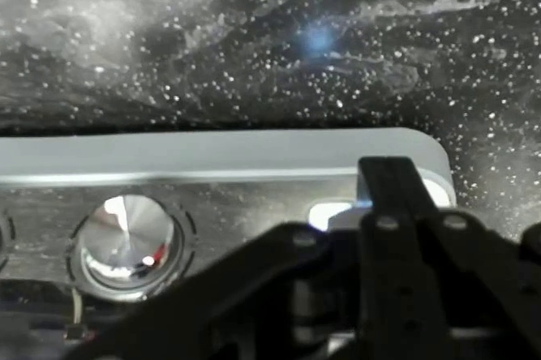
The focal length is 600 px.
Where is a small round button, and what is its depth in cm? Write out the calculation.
Position in the image: (128, 236)
Edge pixels: (87, 282), (167, 213)
Size in the image = √((167 − 87)² + (282 − 213)²) = 106 px
Actual size ≈ 3.1 cm
Depth = focal length × actual size / size in the image = 600 × 3.1 / 106 = 17.5 cm
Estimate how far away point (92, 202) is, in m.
0.199
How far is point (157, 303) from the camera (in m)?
0.101
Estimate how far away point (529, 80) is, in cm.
20.6
